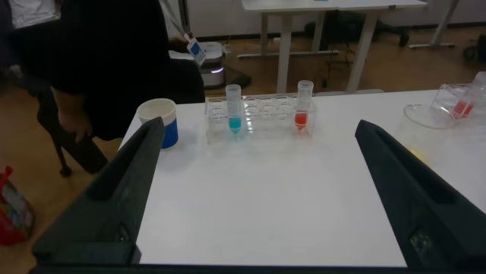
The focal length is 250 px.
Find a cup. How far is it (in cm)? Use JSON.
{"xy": [157, 107], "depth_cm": 49.8}
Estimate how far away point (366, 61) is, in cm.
262.7
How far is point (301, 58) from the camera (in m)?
2.729
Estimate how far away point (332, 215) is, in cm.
39.9
